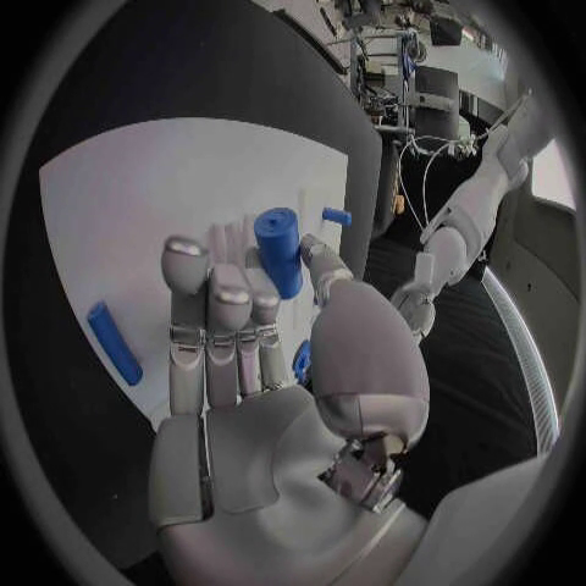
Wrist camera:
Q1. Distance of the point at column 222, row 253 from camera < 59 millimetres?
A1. no

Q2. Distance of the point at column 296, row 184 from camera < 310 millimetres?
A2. yes

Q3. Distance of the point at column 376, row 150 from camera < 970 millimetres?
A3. yes

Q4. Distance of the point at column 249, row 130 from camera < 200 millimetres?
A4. yes

